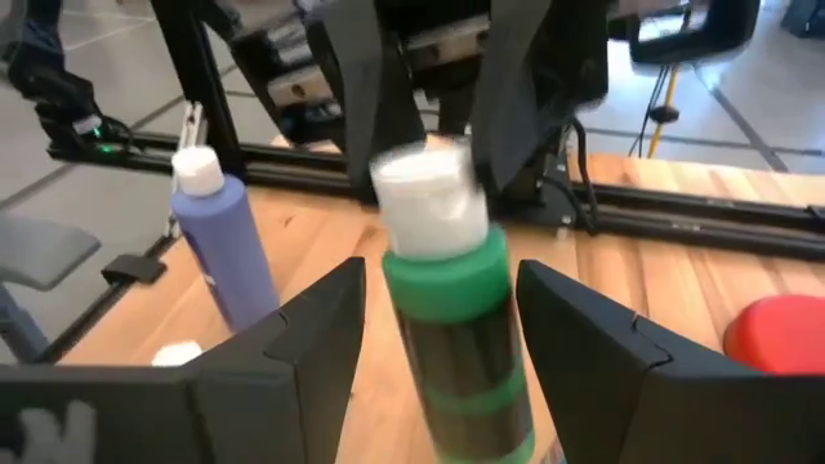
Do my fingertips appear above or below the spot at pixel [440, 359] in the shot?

above

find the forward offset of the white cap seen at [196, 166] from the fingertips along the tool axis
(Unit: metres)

about 0.171 m

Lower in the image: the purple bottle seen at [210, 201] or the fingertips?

the fingertips

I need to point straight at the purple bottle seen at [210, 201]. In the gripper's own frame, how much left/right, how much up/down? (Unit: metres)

left 0.144 m, down 0.023 m

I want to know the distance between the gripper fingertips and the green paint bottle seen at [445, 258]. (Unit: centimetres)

about 1.4 cm

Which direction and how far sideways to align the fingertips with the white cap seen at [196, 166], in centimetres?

left 14.8 cm

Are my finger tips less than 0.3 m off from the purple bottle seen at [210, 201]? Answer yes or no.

yes

